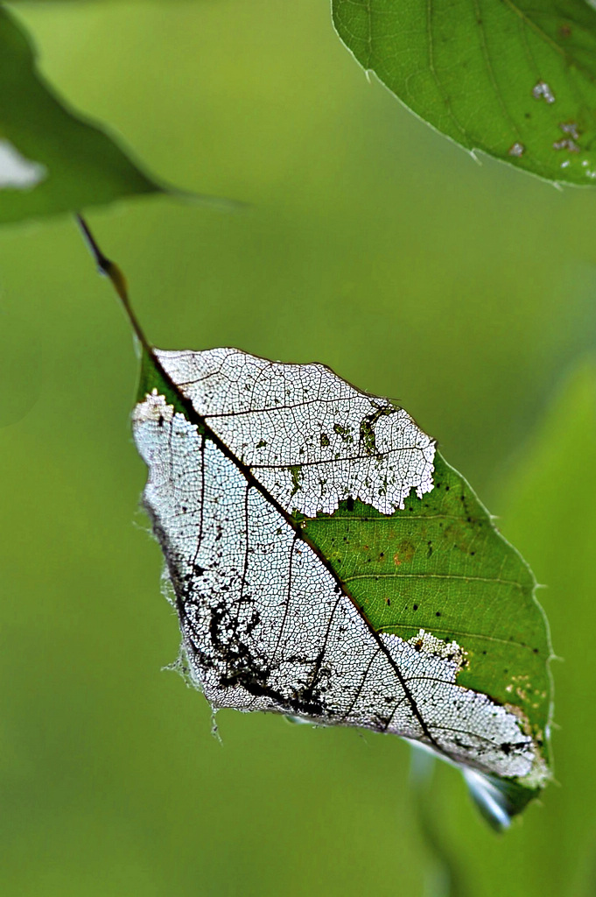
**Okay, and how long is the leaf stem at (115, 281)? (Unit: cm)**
2.2 cm

